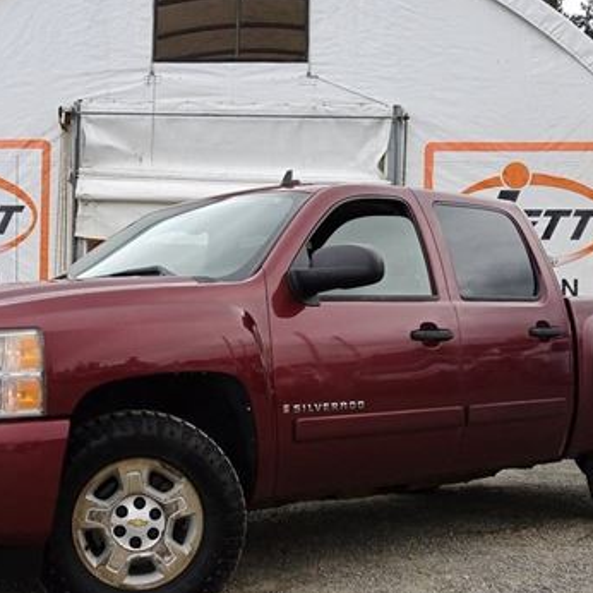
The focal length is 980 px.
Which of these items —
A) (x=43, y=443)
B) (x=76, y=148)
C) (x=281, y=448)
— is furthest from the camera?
(x=76, y=148)

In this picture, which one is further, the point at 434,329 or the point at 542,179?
the point at 542,179

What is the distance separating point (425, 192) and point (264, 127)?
561 centimetres

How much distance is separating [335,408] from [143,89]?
7.17 meters

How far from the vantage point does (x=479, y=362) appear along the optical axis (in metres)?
4.90

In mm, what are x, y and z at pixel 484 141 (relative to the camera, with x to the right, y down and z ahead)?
(1958, -1616, 10623)

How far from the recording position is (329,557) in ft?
16.0

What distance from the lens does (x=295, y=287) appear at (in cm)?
417

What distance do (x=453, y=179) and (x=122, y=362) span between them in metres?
7.51

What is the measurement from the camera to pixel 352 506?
6.36m

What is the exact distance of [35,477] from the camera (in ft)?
10.9

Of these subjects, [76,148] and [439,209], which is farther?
[76,148]

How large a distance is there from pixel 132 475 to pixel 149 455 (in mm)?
99

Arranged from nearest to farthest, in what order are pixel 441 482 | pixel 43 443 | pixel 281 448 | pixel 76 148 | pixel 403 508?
pixel 43 443 → pixel 281 448 → pixel 441 482 → pixel 403 508 → pixel 76 148

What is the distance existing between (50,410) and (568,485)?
16.4 feet

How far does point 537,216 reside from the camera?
1058 cm

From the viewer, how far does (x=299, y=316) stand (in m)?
4.19

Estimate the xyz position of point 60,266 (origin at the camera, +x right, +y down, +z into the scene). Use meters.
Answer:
(-2.52, -0.32, 10.46)

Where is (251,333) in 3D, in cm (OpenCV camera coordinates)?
(-18, 15, 399)

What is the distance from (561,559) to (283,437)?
5.78ft

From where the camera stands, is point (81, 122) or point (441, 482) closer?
point (441, 482)

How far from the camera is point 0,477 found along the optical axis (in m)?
3.27

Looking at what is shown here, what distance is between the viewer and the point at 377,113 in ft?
34.5
